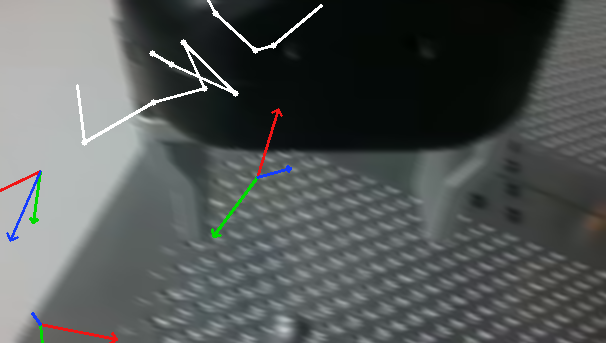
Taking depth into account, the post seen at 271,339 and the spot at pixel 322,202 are 25.9 cm apart.
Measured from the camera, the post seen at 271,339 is 19.5 cm away.
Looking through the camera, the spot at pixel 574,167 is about 58.1 cm away.
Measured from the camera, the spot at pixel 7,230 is 35.6 cm away.
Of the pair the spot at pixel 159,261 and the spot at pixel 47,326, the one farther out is the spot at pixel 159,261.
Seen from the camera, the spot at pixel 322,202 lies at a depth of 45.0 cm.
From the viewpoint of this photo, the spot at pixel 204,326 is 35.3 cm away.
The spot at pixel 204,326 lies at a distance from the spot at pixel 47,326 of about 8.6 cm.
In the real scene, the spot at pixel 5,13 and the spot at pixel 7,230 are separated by 22.0 cm, point to point.
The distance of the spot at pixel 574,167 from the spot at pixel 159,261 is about 39.9 cm.
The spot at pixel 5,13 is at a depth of 49.1 cm.
